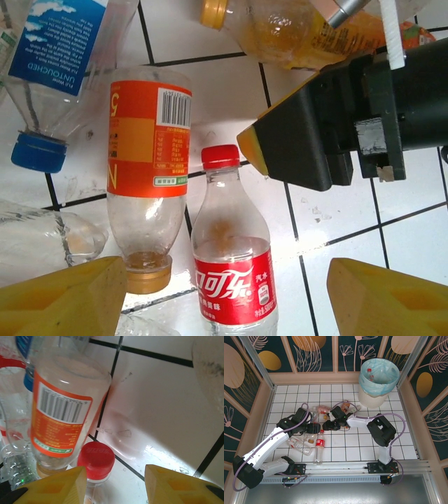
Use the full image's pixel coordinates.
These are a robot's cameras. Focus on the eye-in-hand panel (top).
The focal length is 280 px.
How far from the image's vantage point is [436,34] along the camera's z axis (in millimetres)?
318

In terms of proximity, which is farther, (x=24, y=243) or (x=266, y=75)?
(x=266, y=75)

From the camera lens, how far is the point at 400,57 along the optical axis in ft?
0.441

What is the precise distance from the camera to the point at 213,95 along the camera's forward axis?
0.252m

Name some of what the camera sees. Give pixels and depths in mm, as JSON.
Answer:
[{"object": "cola bottle", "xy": [232, 266], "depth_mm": 193}, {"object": "orange-label bottle", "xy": [147, 168], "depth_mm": 180}, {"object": "blue-label bottle", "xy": [55, 49], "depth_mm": 168}]

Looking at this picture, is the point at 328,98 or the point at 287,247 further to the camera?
the point at 287,247

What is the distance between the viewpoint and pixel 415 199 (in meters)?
0.311

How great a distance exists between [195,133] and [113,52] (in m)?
0.091

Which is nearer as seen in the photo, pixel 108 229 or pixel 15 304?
pixel 15 304

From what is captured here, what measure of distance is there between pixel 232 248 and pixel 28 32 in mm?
189

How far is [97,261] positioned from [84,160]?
0.161 m

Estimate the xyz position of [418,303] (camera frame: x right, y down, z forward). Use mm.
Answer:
(50, 34, 70)

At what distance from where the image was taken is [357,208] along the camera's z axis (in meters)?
0.292

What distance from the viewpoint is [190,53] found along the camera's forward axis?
24.6cm

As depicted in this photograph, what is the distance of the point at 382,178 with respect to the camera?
14.3cm

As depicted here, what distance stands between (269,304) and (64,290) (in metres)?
0.168

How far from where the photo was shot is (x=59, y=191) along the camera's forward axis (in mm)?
220

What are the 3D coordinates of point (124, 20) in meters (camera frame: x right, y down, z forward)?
(-0.074, -0.112, 0.206)
